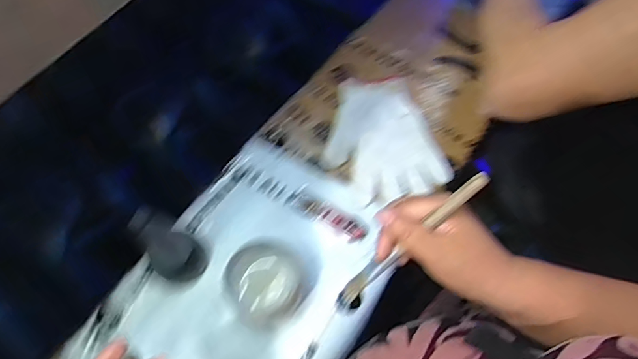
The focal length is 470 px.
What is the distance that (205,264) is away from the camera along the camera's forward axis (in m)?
0.557

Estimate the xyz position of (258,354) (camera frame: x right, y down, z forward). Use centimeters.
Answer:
(-6.5, 18.9, 51.4)

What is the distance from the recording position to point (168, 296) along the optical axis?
0.543 m

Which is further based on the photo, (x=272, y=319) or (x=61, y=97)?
(x=61, y=97)

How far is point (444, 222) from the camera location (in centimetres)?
36.8

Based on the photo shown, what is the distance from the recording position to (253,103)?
0.739 metres

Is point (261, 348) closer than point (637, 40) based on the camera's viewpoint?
Yes

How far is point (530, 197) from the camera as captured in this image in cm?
75.8

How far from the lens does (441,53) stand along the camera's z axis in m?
0.692

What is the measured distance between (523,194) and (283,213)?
16.74 inches

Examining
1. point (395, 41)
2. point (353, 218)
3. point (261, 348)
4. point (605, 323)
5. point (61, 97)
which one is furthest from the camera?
point (395, 41)

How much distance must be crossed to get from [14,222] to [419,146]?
1.759 ft

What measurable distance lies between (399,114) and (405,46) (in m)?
0.149

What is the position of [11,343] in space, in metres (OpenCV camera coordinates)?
(-0.374, 0.199, 0.595)

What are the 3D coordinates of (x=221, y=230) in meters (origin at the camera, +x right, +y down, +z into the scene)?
(-0.117, 0.061, 0.577)

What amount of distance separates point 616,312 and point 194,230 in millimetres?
444

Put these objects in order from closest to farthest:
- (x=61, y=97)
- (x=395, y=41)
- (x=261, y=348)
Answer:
1. (x=261, y=348)
2. (x=61, y=97)
3. (x=395, y=41)

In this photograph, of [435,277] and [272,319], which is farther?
[272,319]

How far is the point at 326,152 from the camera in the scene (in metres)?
0.623

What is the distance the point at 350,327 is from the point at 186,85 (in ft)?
1.373

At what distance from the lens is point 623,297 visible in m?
0.370

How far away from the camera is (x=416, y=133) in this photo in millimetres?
621

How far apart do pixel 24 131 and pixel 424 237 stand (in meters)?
0.554
